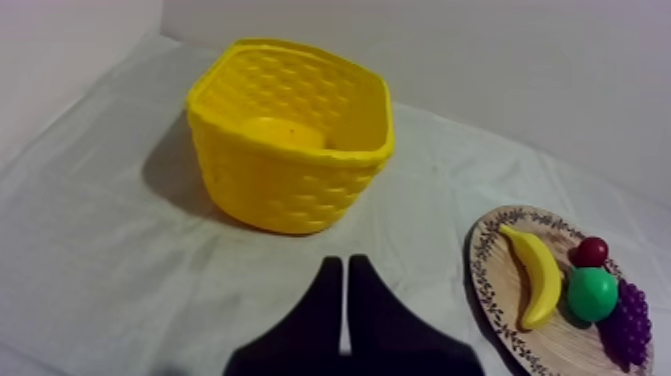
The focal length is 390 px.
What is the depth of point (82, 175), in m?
0.348
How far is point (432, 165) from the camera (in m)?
0.558
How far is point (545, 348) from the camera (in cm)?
34.5
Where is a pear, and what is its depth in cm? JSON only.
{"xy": [592, 292], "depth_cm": 36.9}
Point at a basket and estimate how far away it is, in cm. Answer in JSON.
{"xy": [279, 185], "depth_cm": 32.1}
